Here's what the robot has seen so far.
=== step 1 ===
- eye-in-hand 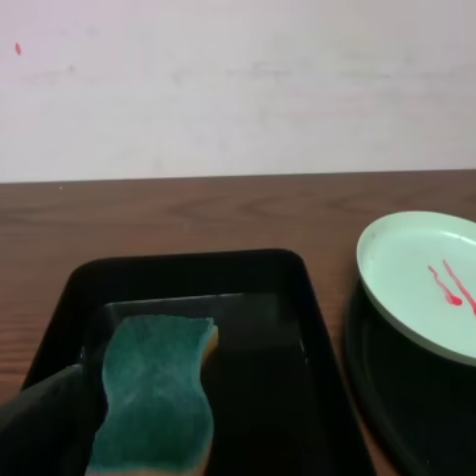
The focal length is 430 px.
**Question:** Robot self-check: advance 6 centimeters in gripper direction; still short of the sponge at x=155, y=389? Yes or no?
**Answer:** yes

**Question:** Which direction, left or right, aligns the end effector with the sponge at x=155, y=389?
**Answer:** It's left for the sponge at x=155, y=389.

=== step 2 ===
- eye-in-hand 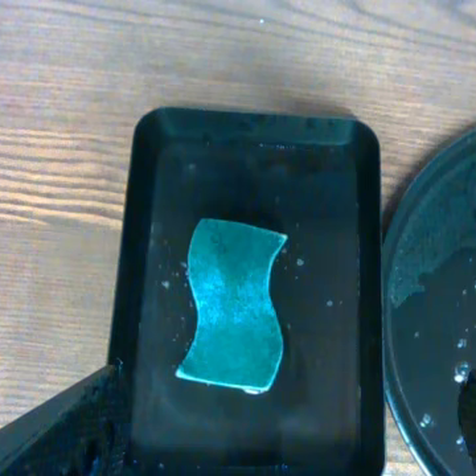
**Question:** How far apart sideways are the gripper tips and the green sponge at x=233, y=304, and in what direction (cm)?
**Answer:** 4.3 centimeters left or so.

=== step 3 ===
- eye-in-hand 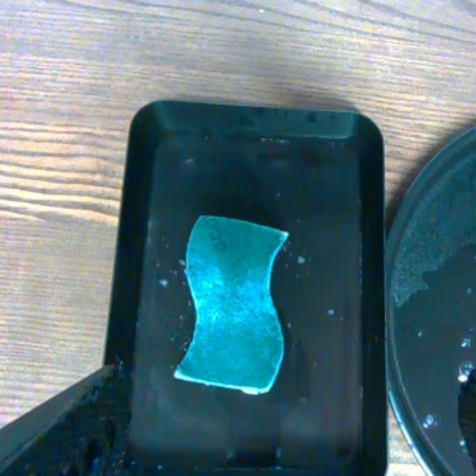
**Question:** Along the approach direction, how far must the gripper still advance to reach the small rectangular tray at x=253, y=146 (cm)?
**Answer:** Roughly 28.0 centimeters ahead of the tips.

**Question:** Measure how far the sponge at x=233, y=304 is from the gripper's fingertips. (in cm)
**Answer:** approx 20.6 centimeters

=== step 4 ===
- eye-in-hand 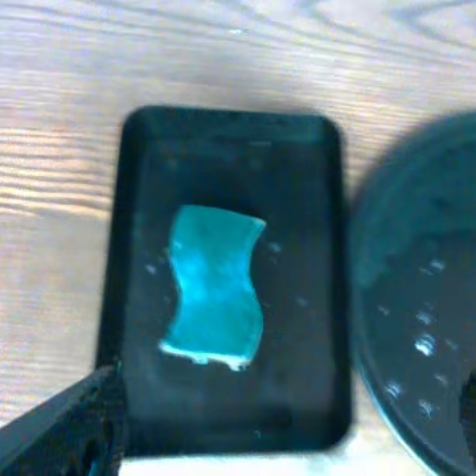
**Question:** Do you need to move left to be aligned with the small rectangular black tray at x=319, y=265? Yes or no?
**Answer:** no

